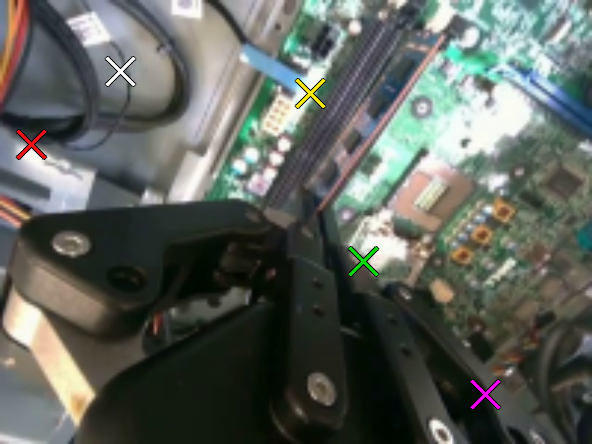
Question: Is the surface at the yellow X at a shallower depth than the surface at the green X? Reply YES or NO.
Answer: NO

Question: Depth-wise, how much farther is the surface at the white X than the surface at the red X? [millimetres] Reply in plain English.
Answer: The depth offset of the surface at the white X relative to the surface at the red X is 38 mm.

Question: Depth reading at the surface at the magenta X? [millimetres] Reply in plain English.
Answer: The distance between the lens and the surface at the magenta X is 84 mm.

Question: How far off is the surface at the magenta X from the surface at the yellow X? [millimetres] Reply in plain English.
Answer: A straight line from the surface at the yellow X to the surface at the magenta X would be 151 mm long.

